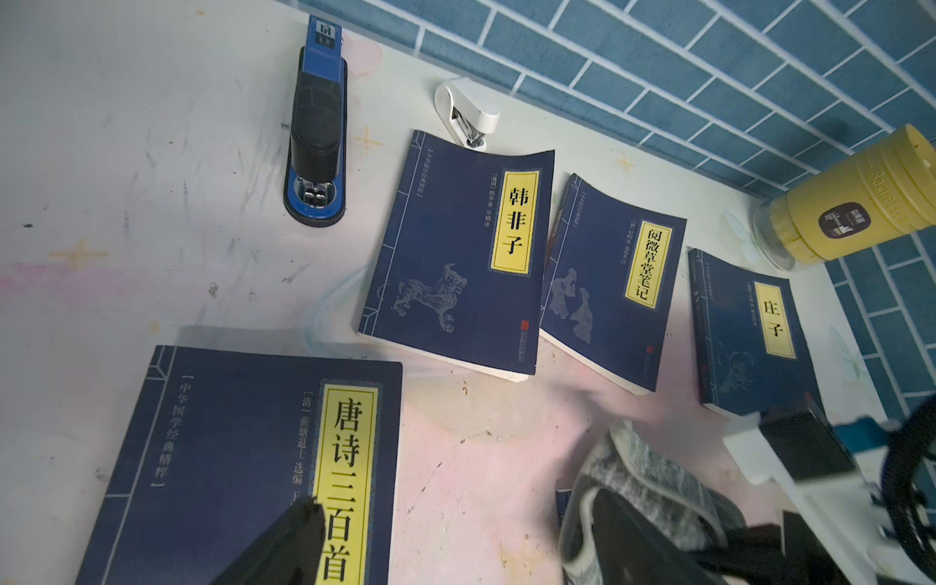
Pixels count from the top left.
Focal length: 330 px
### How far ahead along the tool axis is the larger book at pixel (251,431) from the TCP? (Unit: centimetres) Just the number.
6.1

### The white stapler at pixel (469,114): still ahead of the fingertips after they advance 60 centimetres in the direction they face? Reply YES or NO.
NO

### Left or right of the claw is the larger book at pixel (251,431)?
left

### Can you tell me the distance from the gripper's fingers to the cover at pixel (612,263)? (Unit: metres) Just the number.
0.290

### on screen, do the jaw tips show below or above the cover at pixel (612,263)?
below

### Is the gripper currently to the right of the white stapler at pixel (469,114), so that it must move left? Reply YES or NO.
NO

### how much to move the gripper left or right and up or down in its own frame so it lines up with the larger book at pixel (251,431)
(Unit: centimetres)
10.5 to the left, 3.8 down

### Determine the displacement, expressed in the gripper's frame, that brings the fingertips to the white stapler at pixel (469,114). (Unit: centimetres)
1.1 to the right, 10.3 up, 26.6 forward

